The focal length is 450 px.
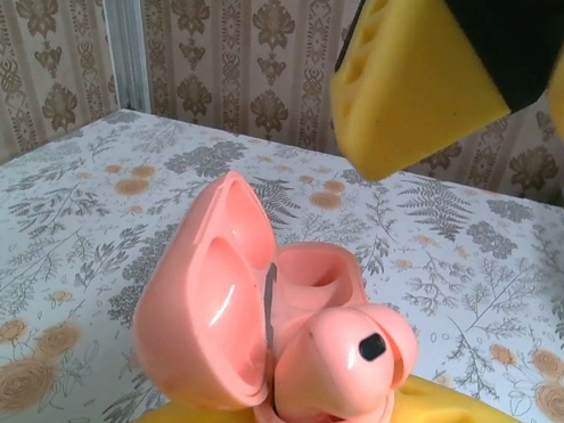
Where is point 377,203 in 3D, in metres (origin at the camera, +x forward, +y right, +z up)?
(0.561, 0.122, 0.010)

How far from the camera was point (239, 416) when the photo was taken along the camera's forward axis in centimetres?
6.7

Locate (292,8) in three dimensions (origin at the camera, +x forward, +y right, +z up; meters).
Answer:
(0.655, 0.016, 0.294)

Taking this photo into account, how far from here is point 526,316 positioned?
401mm

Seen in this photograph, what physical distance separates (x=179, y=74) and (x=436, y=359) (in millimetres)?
635

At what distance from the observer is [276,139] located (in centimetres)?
77.4

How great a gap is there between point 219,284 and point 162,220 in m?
0.45

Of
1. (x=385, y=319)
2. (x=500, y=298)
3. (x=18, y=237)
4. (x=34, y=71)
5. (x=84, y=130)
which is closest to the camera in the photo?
(x=385, y=319)

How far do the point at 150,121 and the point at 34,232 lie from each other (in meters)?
0.32

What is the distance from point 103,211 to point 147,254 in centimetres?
9.8

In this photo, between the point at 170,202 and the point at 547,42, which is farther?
the point at 170,202

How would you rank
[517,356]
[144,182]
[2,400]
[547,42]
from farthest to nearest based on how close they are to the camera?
[144,182] → [517,356] → [2,400] → [547,42]

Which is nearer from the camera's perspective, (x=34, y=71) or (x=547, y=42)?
(x=547, y=42)

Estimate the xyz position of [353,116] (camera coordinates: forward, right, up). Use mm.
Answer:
(116, 19, 25)

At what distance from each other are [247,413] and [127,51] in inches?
31.66

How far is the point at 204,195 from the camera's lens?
8.6 cm

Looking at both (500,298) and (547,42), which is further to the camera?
(500,298)

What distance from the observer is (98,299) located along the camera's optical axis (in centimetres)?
39.2

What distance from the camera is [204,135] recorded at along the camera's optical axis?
2.316 feet

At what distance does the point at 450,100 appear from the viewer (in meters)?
0.13

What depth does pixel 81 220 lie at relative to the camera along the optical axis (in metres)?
0.49

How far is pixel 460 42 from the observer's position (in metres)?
0.13

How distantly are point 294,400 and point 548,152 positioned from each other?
0.68m
